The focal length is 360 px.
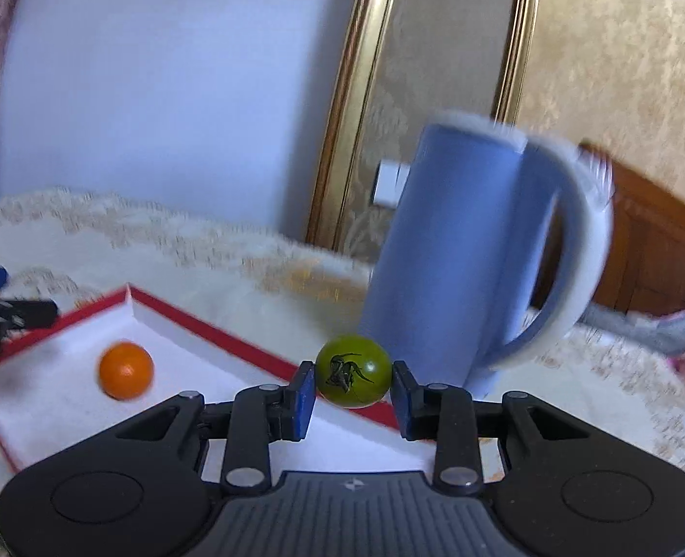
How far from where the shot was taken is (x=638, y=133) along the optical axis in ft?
2.469

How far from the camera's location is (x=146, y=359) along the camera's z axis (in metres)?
0.231

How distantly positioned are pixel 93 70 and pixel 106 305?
93.8 centimetres

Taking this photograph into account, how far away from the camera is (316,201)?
2.628 ft

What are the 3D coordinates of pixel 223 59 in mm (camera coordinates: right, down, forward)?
(-305, -554, 769)

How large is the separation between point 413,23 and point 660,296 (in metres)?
1.049

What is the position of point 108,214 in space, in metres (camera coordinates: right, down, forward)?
(-0.426, -0.117, 0.558)

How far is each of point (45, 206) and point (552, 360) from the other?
2.963 feet

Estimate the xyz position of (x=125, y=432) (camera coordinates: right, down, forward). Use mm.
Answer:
(-50, 35, 67)

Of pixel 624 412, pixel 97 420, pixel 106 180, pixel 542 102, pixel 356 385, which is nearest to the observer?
pixel 356 385

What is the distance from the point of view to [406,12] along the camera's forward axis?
25.60 inches

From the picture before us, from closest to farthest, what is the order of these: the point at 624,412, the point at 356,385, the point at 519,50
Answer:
the point at 356,385 → the point at 624,412 → the point at 519,50

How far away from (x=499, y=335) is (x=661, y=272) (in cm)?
100.9

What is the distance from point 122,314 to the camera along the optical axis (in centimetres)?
30.5

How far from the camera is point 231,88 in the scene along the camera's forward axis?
2.623 feet

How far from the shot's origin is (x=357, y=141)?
2.499 feet

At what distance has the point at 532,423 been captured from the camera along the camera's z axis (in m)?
0.070

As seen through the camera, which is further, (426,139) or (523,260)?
(426,139)

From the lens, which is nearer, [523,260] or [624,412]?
[523,260]

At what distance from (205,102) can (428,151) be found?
30.61 inches

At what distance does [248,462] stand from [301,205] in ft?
2.890

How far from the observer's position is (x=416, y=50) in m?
0.684

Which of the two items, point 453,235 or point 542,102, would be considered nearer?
point 453,235
